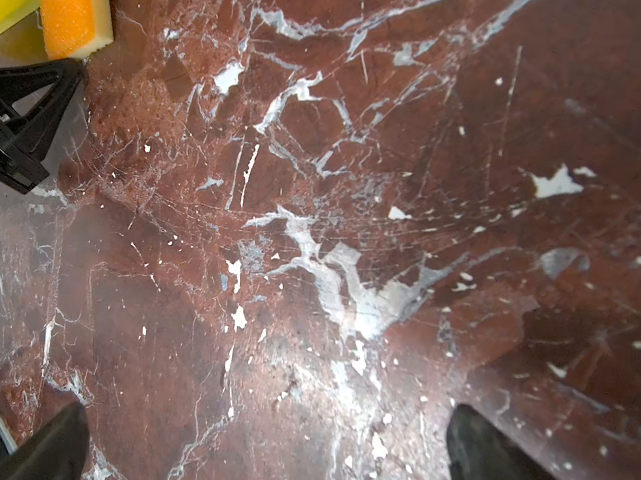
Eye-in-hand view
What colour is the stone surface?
It is reddish brown with white and grey veins.
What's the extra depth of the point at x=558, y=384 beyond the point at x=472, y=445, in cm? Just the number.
3.7
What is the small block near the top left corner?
Probably a sponge
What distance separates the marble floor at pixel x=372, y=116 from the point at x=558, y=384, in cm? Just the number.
10.7
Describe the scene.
A polished, veined stone surface fills most of the view, with light reflecting off it near the bottom. A few objects sit at the top left, including a black plastic-looking item and something yellow at the corner. Dark, blurry gripper tips show at the bottom edge.
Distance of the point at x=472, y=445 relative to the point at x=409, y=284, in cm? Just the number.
6.3
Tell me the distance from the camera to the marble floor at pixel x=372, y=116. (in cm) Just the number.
15.4
